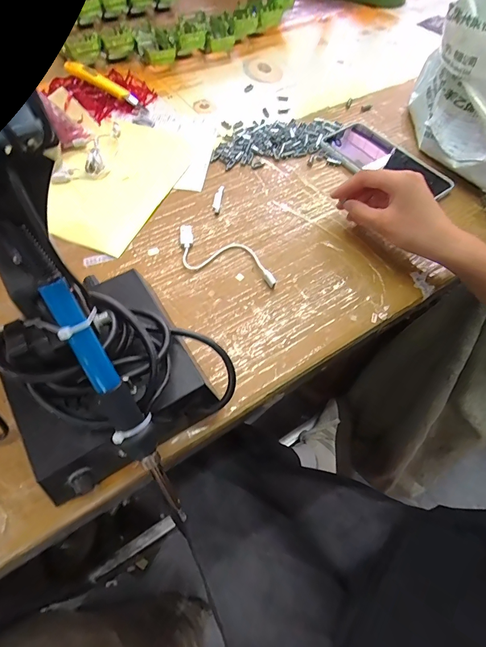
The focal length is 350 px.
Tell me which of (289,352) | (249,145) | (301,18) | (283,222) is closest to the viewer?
(289,352)

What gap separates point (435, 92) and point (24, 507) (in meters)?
0.65

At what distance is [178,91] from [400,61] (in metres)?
0.47

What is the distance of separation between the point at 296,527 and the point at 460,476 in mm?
854

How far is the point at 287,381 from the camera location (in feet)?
1.02

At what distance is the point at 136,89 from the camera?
533 mm

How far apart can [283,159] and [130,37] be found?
31.5 centimetres

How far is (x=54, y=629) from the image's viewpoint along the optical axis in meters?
0.47

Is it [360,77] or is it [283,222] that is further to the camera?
[360,77]

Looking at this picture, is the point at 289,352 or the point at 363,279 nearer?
the point at 289,352

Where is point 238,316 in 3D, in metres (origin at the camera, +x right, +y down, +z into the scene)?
(-0.004, -0.007, 0.338)

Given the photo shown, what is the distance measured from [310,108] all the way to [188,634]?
1252 millimetres

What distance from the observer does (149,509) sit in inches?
33.22

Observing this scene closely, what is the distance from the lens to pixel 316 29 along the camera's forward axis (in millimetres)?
724

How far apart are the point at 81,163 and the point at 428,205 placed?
1.318 ft

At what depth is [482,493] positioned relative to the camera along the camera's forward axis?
1.02 metres

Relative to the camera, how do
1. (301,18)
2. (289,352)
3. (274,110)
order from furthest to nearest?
1. (301,18)
2. (274,110)
3. (289,352)

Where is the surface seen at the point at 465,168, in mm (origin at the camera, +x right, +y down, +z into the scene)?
(271, -190, 424)

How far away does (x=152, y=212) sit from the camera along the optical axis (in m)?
0.41

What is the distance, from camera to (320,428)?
818 mm

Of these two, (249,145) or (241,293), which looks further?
(249,145)

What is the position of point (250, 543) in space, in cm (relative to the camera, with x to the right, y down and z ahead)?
(0.8, 26.1, 41.3)

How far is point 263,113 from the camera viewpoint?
20.12 inches
